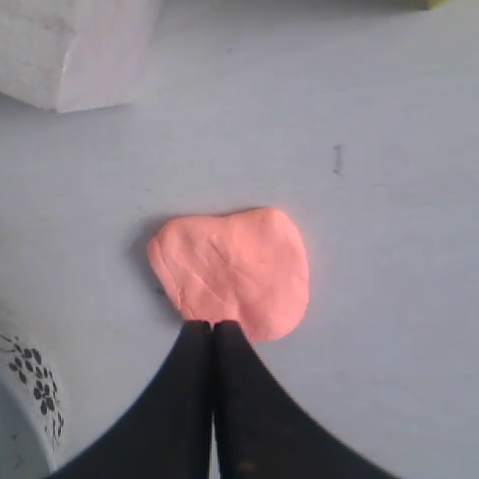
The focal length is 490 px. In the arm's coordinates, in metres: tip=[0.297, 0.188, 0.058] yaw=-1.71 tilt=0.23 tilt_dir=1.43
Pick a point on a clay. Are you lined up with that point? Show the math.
Clay: at (232, 267)
Spot straight below the gripper: (253, 245)
Error right in the image ≈ -0.008 m
Error up in the image ≈ -0.009 m
Image right, in the arm's axes = (cos(yaw), sin(yaw)) = (cos(-1.71), sin(-1.71)) = (-0.139, -0.990)
Image up, in the arm's axes = (-sin(yaw), cos(yaw)) = (0.990, -0.139)
Move = error right × image right + error up × image up = -0.008 × (-0.139, -0.990) + (-0.009) × (0.990, -0.139) = (-0.008, 0.009) m
New position = tip + move = (0.297, 0.188) + (-0.008, 0.009) = (0.289, 0.197) m
Length of the move = √((-0.008)² + 0.009²) = 0.012 m
Lined up (within 0.02 m)? 0.012 < 0.02, so yes
